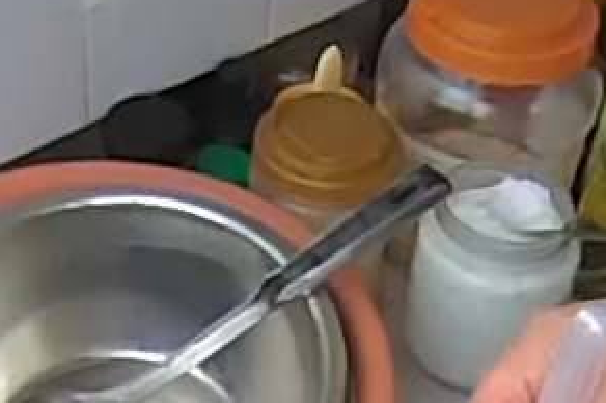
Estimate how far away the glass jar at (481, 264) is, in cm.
71.6
